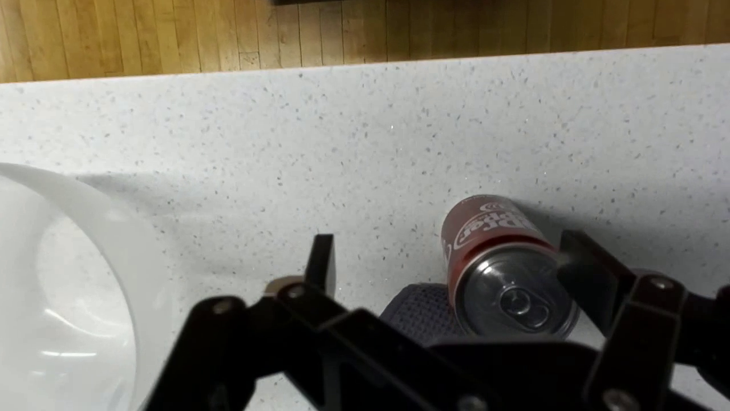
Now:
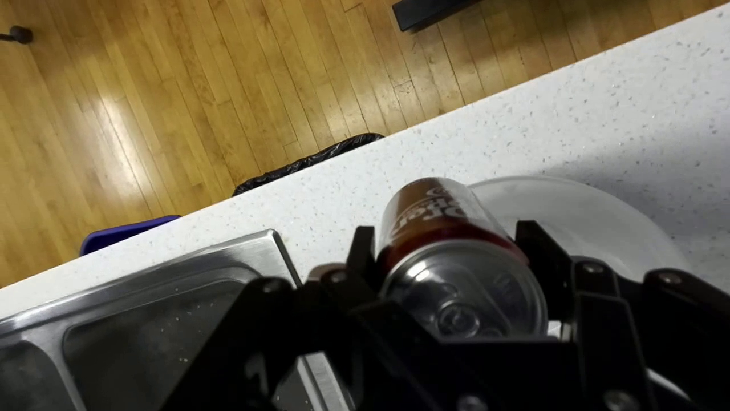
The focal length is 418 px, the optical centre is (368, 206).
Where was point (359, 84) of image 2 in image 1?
[205, 36]
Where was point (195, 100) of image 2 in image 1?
out of view
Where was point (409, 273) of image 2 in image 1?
moved
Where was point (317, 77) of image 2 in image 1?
[161, 12]
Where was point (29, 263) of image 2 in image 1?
out of view
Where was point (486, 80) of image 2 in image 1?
hidden
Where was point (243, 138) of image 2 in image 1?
[60, 47]
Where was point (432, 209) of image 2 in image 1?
moved
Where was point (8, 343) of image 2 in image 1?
out of view
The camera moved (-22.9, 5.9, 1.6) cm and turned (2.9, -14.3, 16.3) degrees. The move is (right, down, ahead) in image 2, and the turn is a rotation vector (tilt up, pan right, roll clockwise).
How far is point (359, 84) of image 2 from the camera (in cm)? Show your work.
In image 1: (205, 36)
Lens distortion: small
Without the rotation = (205, 36) rotated by (-2.9, 14.3, -16.3) degrees = (283, 105)
Parallax in x = 283 - 359 = -76 px
Pixels from centre = 283 - 368 = -85 px
Depth = (focal length * move right - pixels from centre * move ahead) / parallax = (418 * (-22.9) - (-85) * 1.6) / (-76) = (-9572.2 - (-136)) / (-76) = -9436.2 / (-76) = 124.2 cm
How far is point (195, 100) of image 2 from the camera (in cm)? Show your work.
In image 1: out of view, so can't triangulate
Estimated depth ≈ 141.0 cm
